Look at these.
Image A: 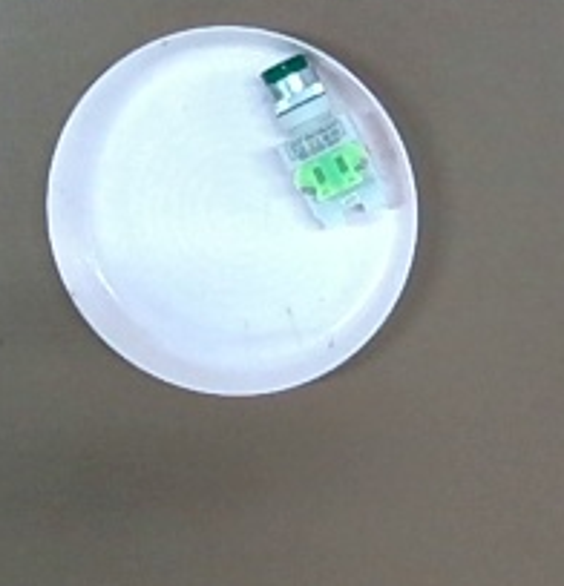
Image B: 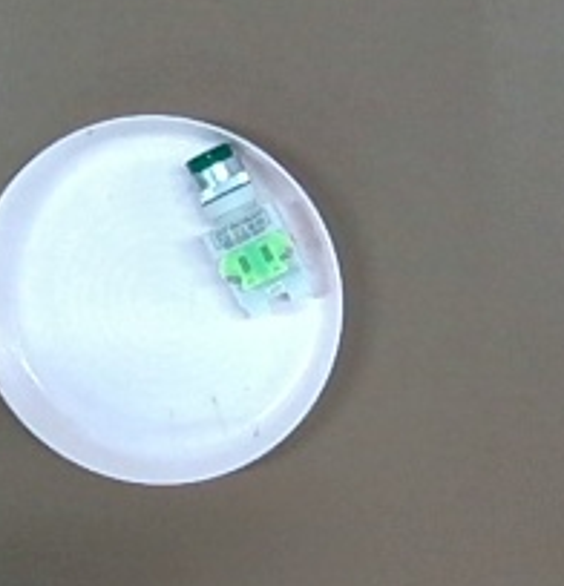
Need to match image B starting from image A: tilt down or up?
Up
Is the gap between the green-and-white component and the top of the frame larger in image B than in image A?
Yes
